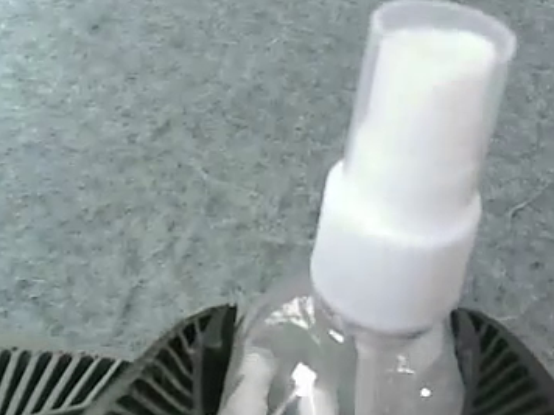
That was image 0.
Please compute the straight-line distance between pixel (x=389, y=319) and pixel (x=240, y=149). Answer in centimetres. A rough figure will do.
32 cm
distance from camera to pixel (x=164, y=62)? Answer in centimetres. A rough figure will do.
47 cm
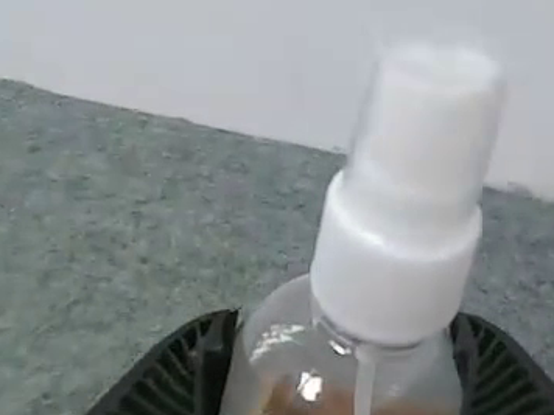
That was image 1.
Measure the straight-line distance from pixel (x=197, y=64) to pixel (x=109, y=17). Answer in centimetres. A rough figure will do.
5 cm
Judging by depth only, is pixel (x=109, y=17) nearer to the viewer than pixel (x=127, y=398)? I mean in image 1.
No
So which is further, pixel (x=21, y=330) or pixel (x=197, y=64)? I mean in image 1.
Pixel (x=197, y=64)
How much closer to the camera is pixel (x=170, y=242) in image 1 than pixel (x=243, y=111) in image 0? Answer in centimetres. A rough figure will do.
10 cm
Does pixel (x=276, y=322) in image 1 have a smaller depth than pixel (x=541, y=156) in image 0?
Yes
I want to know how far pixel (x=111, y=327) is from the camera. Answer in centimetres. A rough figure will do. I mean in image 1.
31 cm
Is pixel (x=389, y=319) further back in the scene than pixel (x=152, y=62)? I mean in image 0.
No
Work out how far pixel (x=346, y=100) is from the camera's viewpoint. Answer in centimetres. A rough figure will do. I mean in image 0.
45 cm
